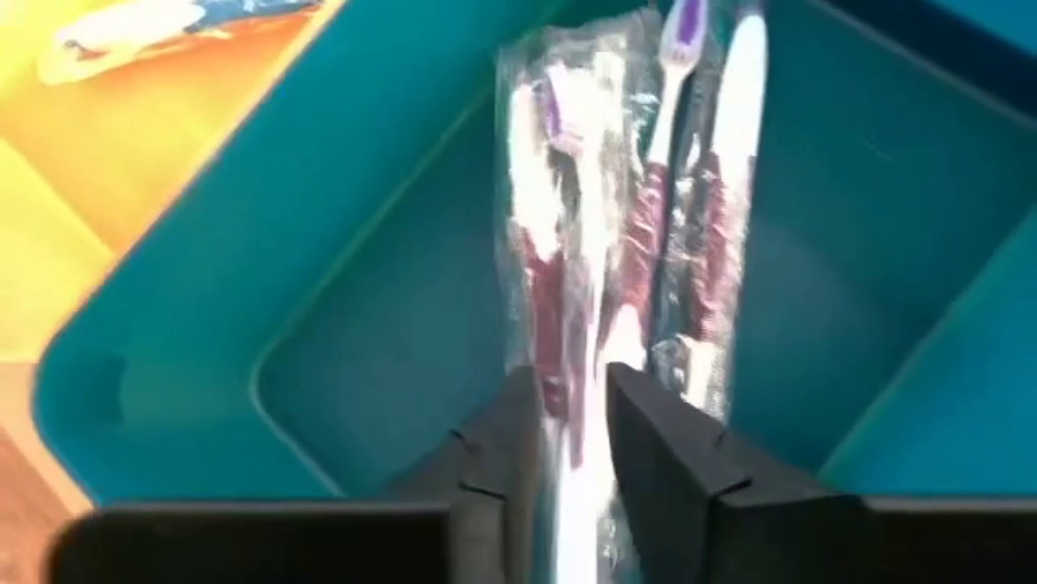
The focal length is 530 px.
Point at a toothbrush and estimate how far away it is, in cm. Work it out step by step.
Position in the image: (739, 96)
Edge pixels: (707, 207), (748, 213)
Apparent size = sqrt((748 - 707)**2 + (213 - 207)**2) = 41 px
Actual size ~ 1.2 cm
Depth = focal length * actual size / apparent size = 530 * 1.2 / 41 = 15.5 cm
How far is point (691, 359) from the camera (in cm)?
14.1
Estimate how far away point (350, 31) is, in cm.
13.3
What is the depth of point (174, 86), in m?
0.213
